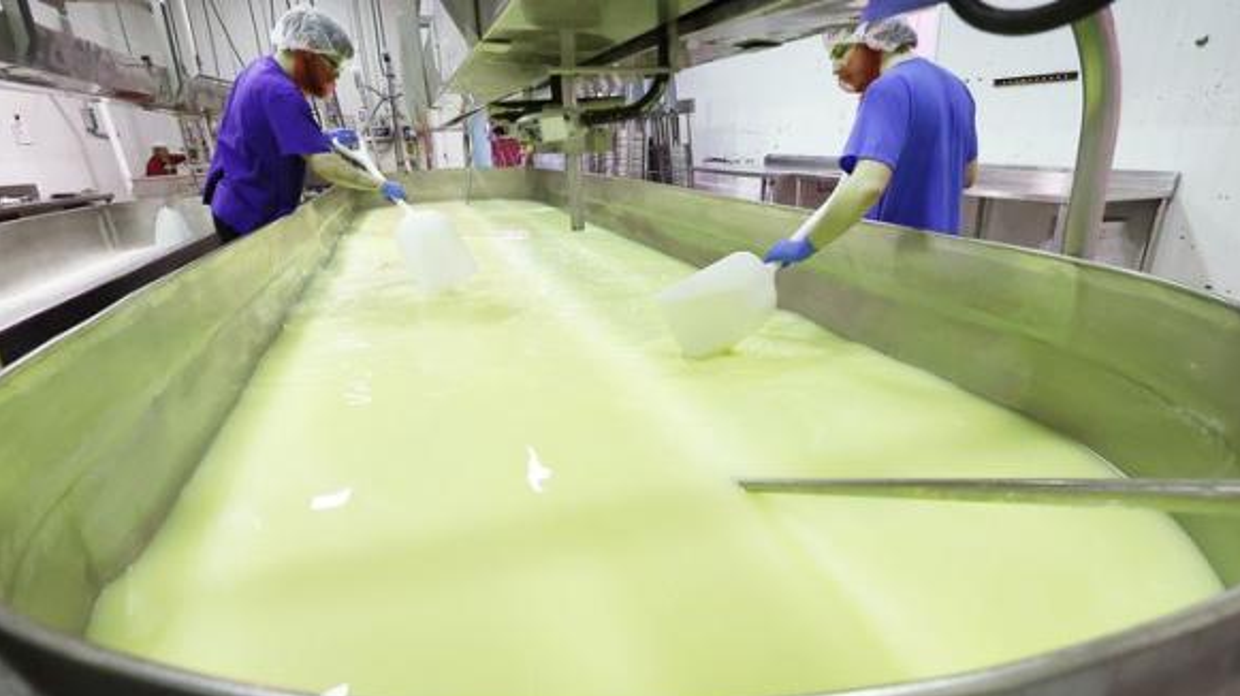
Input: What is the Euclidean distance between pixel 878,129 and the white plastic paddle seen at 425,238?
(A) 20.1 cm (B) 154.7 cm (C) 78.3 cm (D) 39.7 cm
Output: B
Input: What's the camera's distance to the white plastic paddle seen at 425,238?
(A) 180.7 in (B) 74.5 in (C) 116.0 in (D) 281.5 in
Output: C
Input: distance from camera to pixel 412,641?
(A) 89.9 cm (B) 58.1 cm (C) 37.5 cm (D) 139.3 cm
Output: D
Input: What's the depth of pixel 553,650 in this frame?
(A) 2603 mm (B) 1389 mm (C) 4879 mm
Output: B
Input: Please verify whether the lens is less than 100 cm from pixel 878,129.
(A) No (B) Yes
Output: A
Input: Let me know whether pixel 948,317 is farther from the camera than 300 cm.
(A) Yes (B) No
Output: B
